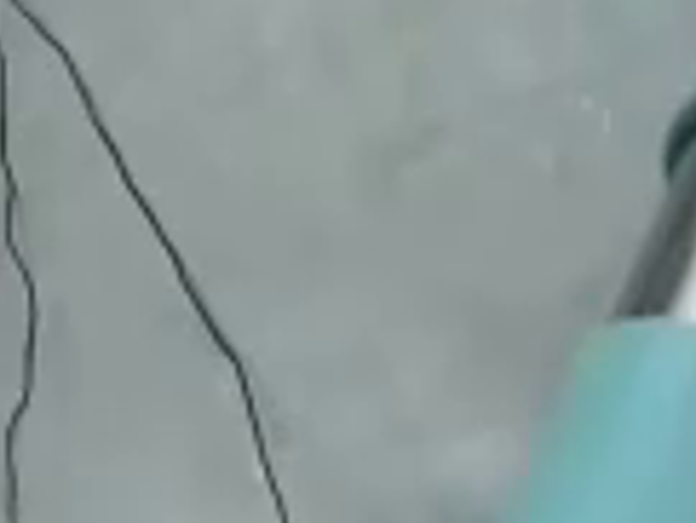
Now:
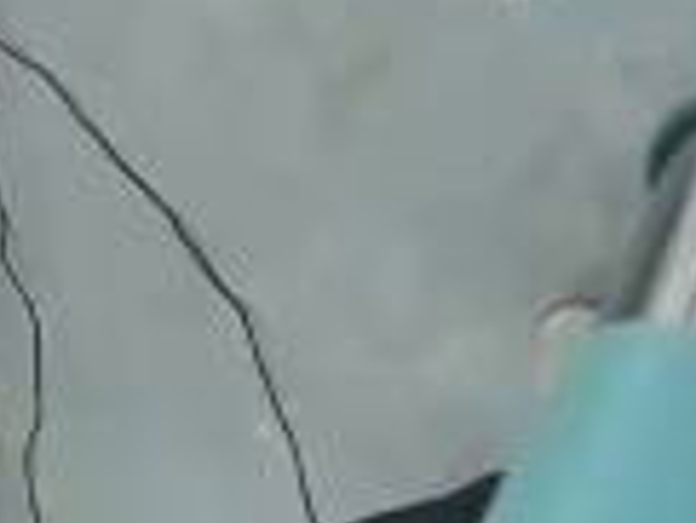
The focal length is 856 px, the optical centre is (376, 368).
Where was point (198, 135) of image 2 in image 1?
[224, 158]
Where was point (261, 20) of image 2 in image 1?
[307, 54]
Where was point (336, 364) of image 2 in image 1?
[340, 434]
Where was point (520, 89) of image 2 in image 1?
[579, 207]
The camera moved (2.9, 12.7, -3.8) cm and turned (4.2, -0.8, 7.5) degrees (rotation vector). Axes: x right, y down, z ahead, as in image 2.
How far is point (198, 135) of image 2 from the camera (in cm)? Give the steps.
In image 1: (224, 158)
Lens distortion: too large to triangulate
Estimated depth: about 93.0 cm
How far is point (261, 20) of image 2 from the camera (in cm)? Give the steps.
In image 1: (307, 54)
Lens distortion: too large to triangulate
Estimated depth: about 83.1 cm
